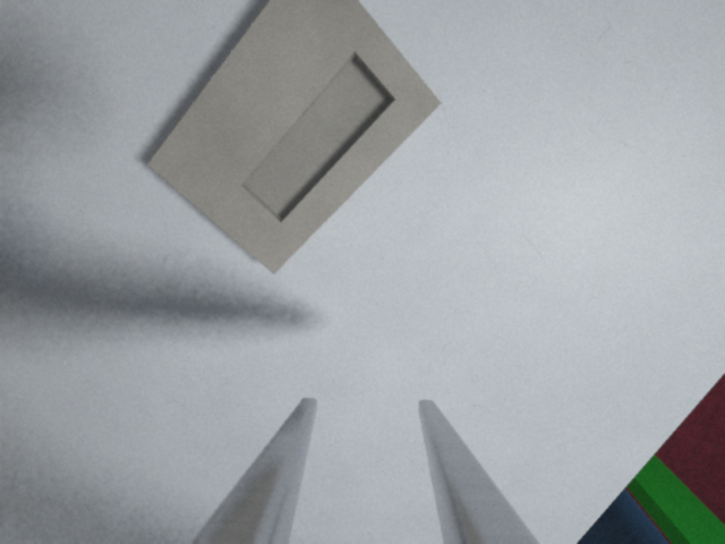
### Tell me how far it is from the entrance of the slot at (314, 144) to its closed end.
Approx. 0.7 centimetres.

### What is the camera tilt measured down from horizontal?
Approx. 70 degrees.

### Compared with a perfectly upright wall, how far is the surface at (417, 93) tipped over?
Approx. 90 degrees.

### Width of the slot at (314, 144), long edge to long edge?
Approx. 2.8 centimetres.

